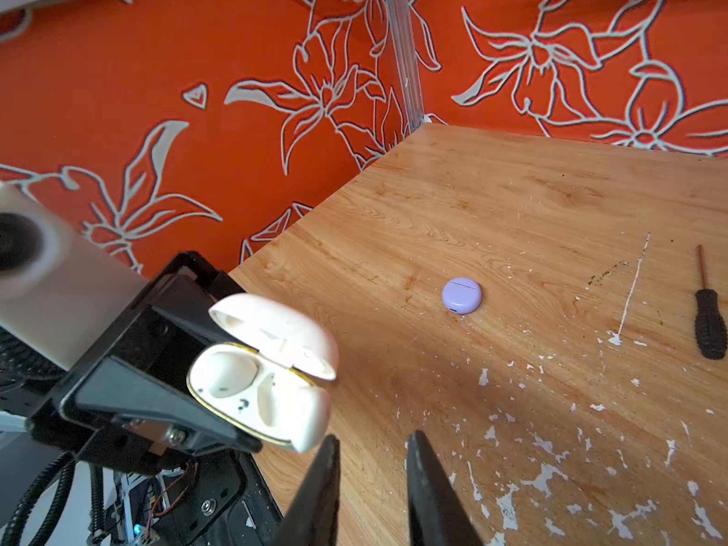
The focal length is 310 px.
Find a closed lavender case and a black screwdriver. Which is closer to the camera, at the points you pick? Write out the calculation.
Closed lavender case: pixel (462, 295), depth ≈ 39.6 cm
Black screwdriver: pixel (709, 319), depth ≈ 30.5 cm
Comparison: 30.5 < 39.6
Closer: black screwdriver
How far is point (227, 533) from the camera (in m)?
0.304
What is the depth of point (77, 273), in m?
0.138
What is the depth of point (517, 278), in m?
0.415
